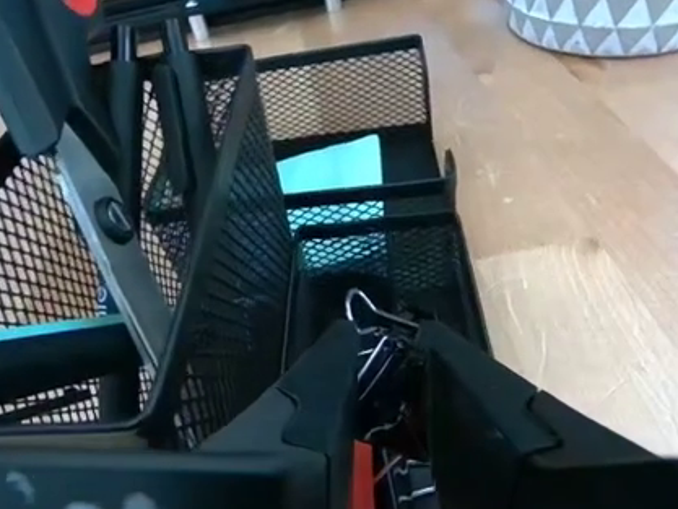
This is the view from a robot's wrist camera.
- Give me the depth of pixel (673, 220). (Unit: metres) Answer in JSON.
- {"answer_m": 0.203}
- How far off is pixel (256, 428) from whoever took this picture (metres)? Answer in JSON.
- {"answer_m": 0.062}
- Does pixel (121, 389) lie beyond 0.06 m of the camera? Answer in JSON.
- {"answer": true}
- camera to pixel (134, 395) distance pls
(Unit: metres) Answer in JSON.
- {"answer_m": 0.104}
